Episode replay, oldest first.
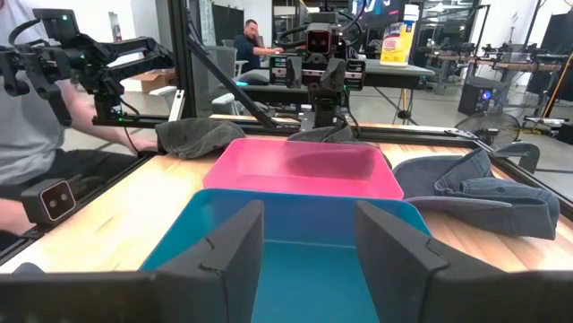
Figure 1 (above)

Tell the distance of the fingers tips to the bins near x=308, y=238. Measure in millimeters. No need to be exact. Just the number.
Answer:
266
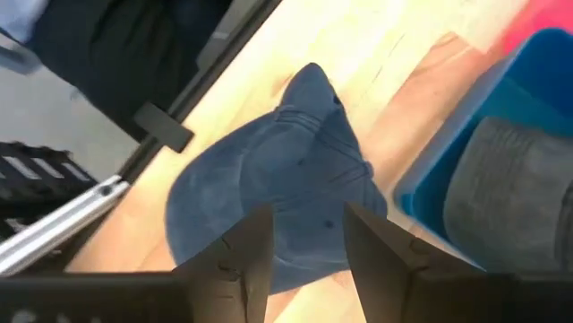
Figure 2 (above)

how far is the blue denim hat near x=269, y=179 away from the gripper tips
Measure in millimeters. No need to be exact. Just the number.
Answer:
149
